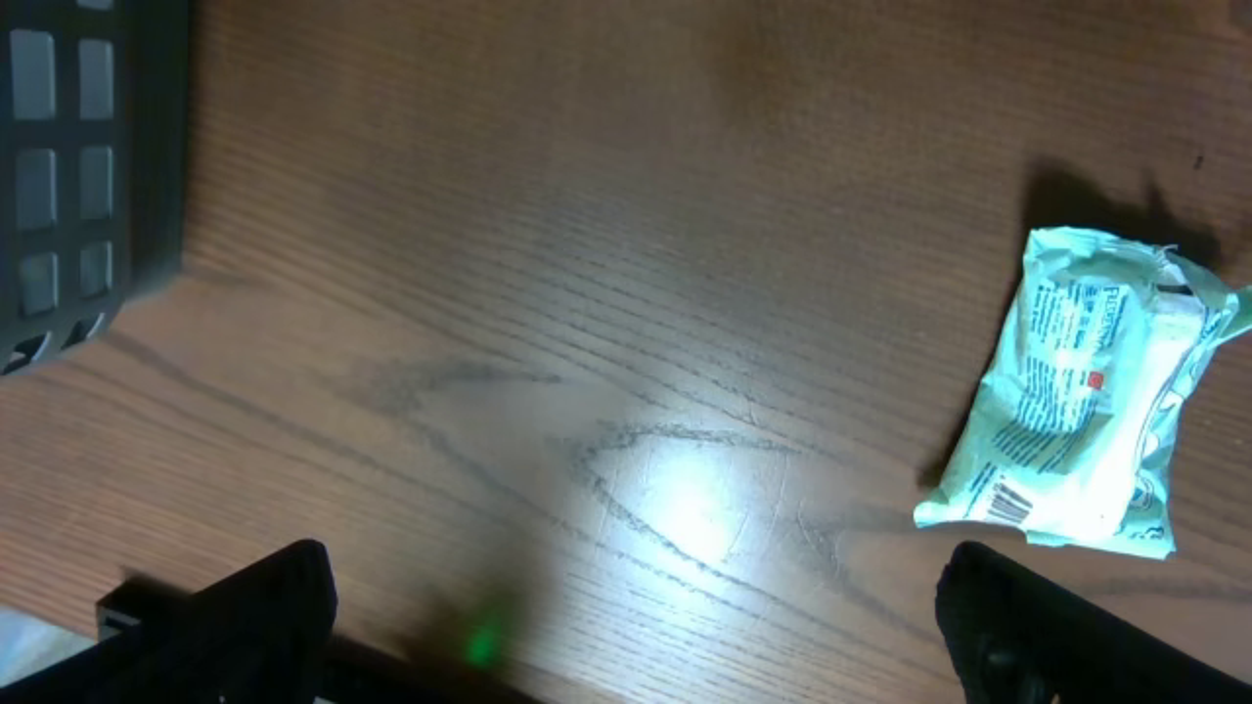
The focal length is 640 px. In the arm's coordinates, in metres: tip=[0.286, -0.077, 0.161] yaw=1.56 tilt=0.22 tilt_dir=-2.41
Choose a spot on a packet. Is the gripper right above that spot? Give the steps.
Packet: pixel (1123, 313)
Spot straight below the gripper: (692, 312)
Offset right in the image ≈ 0.139 m
Offset up in the image ≈ 0.015 m
Image right, in the arm's axes = (cos(yaw), sin(yaw)) = (cos(1.56), sin(1.56)) = (0.011, 1.000)
Image up, in the arm's axes = (-sin(yaw), cos(yaw)) = (-1.000, 0.011)
Move = offset right × image right + offset up × image up = 0.139 × (0.011, 1.000) + 0.015 × (-1.000, 0.011) = (-0.013, 0.139) m
Target = tip + move = (0.286, -0.077) + (-0.013, 0.139) = (0.273, 0.062) m
Distance to move = √((-0.013)² + 0.139²) = 0.140 m
Lined up (within 0.02 m)? 0.140 ≥ 0.02, so no
